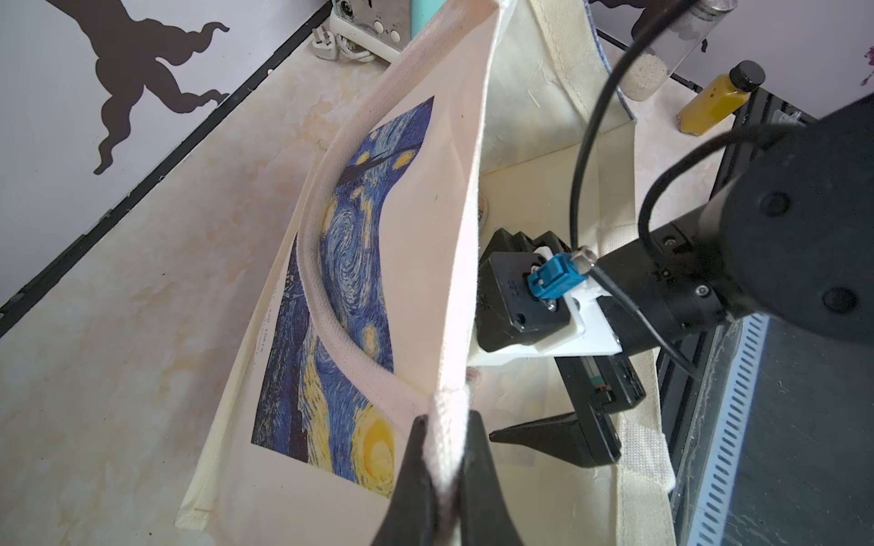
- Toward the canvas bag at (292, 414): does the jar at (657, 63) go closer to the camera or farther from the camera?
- Closer.
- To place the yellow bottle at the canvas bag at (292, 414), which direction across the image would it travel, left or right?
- Left.
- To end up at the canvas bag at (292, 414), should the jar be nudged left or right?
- Left.
